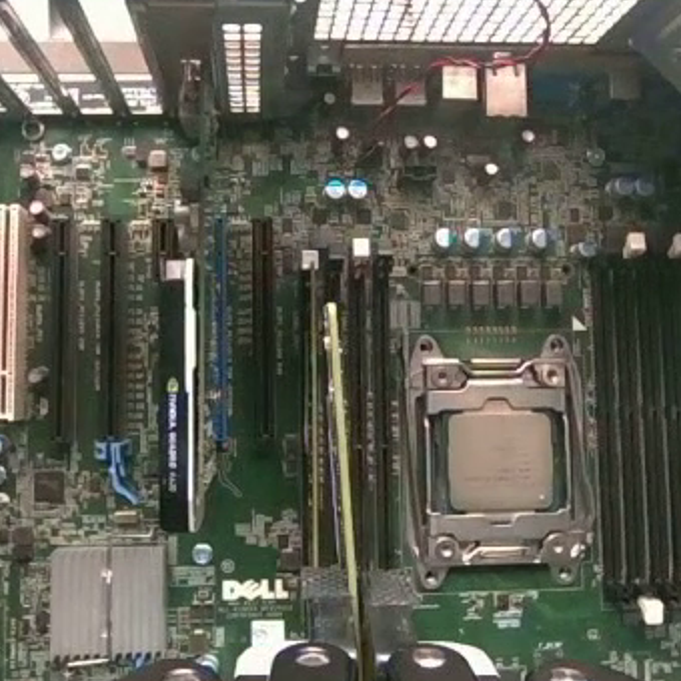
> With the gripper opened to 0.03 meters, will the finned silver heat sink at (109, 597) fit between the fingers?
No
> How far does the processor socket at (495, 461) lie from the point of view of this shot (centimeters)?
Roughly 32.3 centimeters.
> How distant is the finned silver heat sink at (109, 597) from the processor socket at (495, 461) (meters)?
Just about 0.163 meters.
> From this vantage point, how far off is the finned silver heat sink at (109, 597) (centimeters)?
That's 30.8 centimeters.
